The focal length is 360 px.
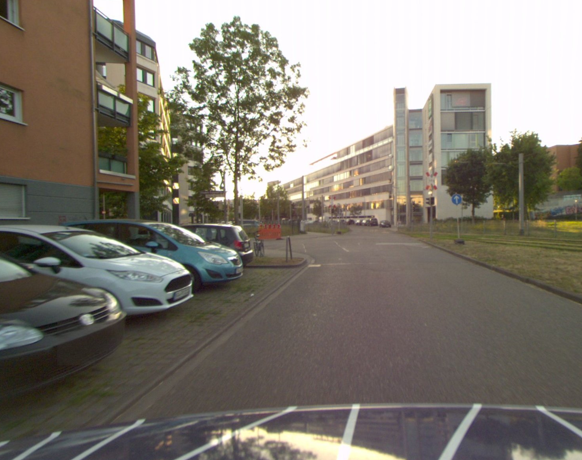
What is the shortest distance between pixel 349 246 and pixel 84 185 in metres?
13.2

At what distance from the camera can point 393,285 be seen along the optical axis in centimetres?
874

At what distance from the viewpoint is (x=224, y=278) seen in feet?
27.0

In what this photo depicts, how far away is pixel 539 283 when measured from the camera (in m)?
7.61

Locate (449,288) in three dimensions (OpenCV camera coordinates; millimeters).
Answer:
(3855, 1414, 8041)

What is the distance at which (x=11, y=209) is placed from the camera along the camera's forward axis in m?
12.1

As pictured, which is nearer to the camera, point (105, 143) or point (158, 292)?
point (158, 292)

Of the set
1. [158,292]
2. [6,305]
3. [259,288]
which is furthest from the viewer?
[259,288]

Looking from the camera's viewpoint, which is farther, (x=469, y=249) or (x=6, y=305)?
(x=469, y=249)

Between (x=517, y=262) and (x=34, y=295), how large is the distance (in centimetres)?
1228

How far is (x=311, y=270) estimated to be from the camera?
12.3 m

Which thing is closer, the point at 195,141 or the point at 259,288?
the point at 259,288

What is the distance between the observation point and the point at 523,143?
30325 millimetres

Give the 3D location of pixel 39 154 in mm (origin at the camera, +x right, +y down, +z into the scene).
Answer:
(-7541, -2354, 12843)

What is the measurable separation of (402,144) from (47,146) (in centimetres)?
6671

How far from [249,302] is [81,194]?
972 cm

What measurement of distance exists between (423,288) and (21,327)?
7179 mm

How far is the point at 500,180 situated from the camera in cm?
3111

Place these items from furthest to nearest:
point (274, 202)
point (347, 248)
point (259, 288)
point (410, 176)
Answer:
point (410, 176)
point (274, 202)
point (347, 248)
point (259, 288)

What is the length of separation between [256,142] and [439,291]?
8.02 meters

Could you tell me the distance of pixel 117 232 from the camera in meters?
8.52

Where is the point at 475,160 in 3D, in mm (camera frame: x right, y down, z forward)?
(24678, -9236, 43664)

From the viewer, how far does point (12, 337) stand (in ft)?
10.7
